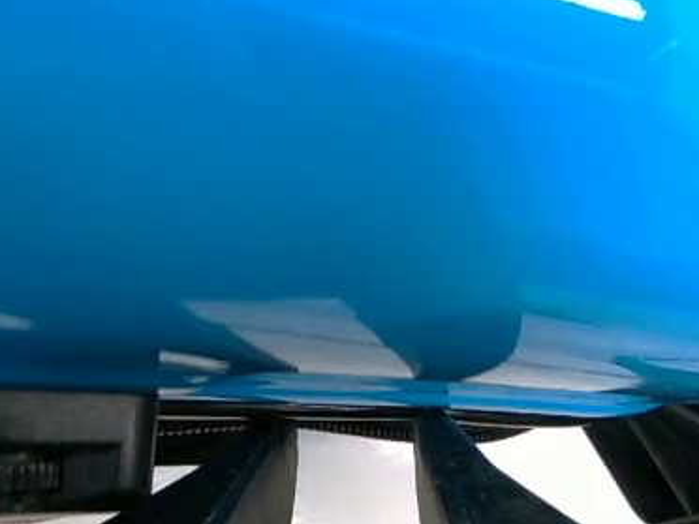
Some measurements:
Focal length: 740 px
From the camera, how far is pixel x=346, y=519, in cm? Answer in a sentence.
The camera sees pixel x=346, y=519 at a depth of 28.1 cm.
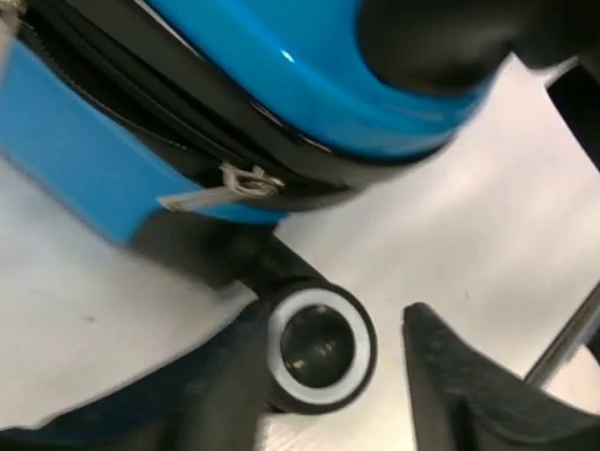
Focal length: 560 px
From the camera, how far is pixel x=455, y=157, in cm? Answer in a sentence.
The camera sees pixel x=455, y=157 at a depth of 39.0 cm.
